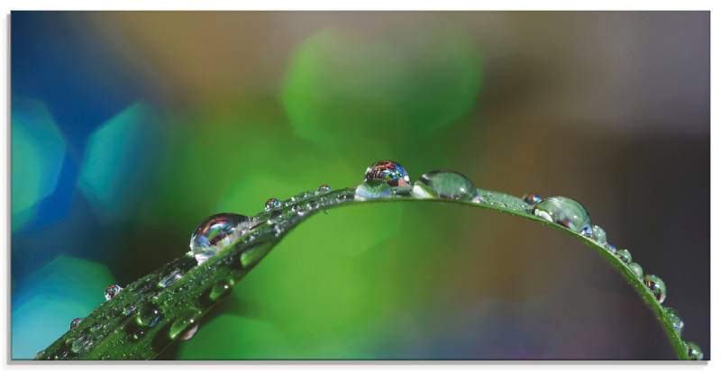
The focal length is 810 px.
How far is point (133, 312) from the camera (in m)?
0.046
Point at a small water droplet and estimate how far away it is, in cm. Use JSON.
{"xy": [444, 185], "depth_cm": 5.4}
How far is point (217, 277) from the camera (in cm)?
4.5
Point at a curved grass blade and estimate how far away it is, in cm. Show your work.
Pixel: (220, 273)
Opposite edges: (35, 358), (616, 255)
Span in the image = sqrt((616 - 35)^2 + (358 - 255)^2) = 590 px
Real span ≈ 3.3 cm
Depth = focal length * real span / span in the image = 810 * 3.3 / 590 = 4.5 cm
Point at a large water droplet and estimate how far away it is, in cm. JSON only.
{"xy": [217, 234], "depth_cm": 5.2}
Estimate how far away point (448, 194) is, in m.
0.053
